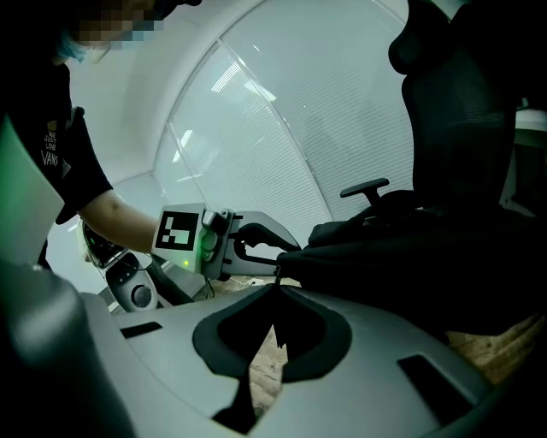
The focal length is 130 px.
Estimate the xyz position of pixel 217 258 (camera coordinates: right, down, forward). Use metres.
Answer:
(-0.080, 0.053, 0.169)

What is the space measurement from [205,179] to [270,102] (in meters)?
1.046

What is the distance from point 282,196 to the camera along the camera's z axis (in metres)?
1.033

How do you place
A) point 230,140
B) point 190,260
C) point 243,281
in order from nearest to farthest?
1. point 190,260
2. point 230,140
3. point 243,281

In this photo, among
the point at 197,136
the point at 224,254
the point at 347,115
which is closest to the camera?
the point at 224,254

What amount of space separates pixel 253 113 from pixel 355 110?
2.370ft

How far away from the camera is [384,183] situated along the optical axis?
0.496 m

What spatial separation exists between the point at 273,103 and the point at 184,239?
1.050 metres

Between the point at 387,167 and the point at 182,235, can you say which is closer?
the point at 182,235

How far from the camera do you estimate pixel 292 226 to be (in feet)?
3.658

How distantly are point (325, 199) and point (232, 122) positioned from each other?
1.004 metres

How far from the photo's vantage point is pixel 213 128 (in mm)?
1018

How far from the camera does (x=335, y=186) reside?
0.829 m

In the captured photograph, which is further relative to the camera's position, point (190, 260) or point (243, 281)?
point (243, 281)

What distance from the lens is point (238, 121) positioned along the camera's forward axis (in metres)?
0.899

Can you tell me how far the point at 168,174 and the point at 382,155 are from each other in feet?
8.733

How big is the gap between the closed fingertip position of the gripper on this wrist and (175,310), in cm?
7.3

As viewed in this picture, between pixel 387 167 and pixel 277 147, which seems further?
pixel 277 147

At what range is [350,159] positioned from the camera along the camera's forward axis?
71.0cm

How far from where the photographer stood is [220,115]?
92.5 centimetres

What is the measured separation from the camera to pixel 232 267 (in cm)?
16.9

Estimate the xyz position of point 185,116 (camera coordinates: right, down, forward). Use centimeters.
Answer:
(-104.3, -122.5, 109.3)

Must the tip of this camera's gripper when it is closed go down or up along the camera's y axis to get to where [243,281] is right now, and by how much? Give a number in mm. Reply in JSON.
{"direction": "down", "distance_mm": 809}

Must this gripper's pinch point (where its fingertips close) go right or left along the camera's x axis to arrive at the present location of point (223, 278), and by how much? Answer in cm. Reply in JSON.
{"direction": "left", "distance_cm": 7.3}

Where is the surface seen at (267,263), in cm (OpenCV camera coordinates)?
(-0.9, 5.9, 17.2)

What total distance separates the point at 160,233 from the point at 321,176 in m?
0.910

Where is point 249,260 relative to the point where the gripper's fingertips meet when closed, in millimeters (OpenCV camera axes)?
(-27, 3, 70)
